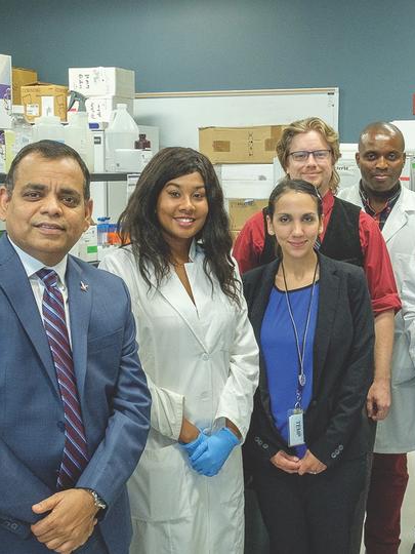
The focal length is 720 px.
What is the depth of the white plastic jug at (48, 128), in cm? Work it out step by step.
Edges: (32, 129), (64, 129)
True size ≈ 12.6 cm
Size in pixels = 64 − 32 = 32 px
Distance = focal length × true size ÷ size in pixels = 720 × 12.6 ÷ 32 = 283.5 cm
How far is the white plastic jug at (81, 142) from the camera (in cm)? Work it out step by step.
Edges: (84, 112), (89, 171)
True size ≈ 24.1 cm
Size in pixels = √((89 − 84)² + (171 − 112)²) = 59 px
Distance = focal length × true size ÷ size in pixels = 720 × 24.1 ÷ 59 = 294.1 cm
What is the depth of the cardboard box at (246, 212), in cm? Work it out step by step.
Edges: (227, 203), (266, 203)
True size ≈ 26.2 cm
Size in pixels = 266 − 227 = 39 px
Distance = focal length × true size ÷ size in pixels = 720 × 26.2 ÷ 39 = 483.7 cm
